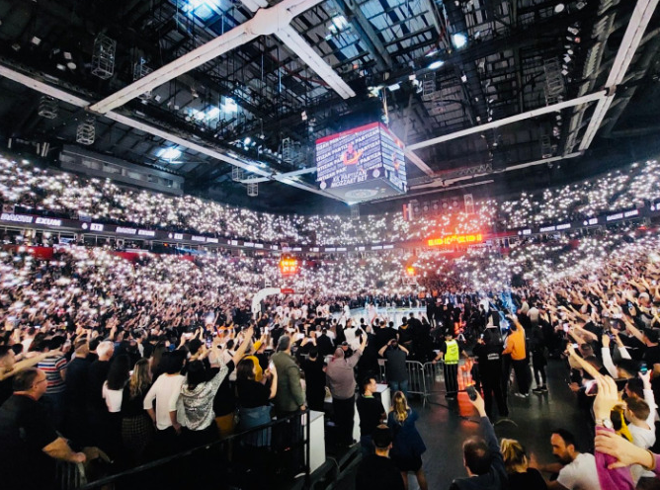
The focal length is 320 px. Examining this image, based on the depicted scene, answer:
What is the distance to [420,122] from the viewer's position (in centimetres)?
1138

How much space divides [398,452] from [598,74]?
7883mm

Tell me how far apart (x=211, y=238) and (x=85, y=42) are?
29.3ft

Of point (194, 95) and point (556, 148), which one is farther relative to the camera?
point (556, 148)

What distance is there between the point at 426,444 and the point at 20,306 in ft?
41.3

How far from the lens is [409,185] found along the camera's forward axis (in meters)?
15.0

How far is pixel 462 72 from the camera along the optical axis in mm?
7305

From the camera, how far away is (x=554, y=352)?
8.10 meters

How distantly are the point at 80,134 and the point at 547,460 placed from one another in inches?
378

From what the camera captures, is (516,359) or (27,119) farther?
(27,119)

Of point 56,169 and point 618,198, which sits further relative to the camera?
point 618,198

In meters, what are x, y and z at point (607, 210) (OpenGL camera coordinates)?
(11.95, 1.48, -13.75)

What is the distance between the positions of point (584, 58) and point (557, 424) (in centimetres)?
614

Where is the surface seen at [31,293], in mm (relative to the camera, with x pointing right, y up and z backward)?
(-9999, -1627, -10660)

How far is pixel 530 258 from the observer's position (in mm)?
18490

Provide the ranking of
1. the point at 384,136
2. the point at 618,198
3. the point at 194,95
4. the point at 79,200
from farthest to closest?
the point at 618,198, the point at 79,200, the point at 194,95, the point at 384,136

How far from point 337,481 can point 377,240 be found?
57.8 ft

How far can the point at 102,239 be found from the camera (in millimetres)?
11776

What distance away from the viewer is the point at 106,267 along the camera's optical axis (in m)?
13.0

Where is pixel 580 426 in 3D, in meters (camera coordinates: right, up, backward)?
(3.46, -2.50, -4.47)

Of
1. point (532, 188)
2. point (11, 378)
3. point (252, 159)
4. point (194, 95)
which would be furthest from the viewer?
point (532, 188)

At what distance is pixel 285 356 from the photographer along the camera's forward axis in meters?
3.67

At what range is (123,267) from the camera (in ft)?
44.8
